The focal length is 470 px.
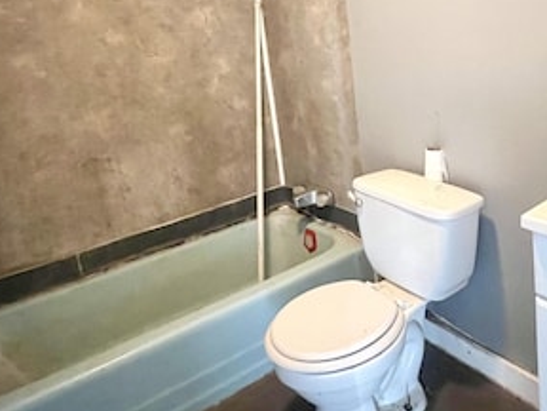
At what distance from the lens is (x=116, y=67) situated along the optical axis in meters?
2.12

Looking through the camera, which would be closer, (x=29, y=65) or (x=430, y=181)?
(x=430, y=181)

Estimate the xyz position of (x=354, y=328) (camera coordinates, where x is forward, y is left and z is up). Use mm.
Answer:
(1394, -244, -329)

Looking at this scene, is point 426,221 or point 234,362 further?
point 234,362

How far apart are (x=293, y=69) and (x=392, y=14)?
74 cm

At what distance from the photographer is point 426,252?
58.6 inches

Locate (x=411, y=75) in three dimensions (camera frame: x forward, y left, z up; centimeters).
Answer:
(157, -50, 47)

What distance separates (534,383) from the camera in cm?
153

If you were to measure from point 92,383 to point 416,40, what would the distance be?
149 centimetres

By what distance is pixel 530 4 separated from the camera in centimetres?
110

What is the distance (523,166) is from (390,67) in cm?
62

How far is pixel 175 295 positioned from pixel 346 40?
139cm

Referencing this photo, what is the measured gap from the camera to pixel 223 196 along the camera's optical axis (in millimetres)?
2512

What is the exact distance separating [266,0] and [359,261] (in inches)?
52.5

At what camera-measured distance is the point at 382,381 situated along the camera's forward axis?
5.00 ft

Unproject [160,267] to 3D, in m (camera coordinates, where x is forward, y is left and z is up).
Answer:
(2.35, 0.47, -0.24)

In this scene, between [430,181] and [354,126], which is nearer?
[430,181]

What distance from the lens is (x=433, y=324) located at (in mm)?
1893

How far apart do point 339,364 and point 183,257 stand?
123cm

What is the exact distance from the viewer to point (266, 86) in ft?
7.92

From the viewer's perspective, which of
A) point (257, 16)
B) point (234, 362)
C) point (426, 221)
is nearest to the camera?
point (426, 221)

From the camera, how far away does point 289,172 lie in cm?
256

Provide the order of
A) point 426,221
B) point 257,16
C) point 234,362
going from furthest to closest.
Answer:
point 257,16 → point 234,362 → point 426,221
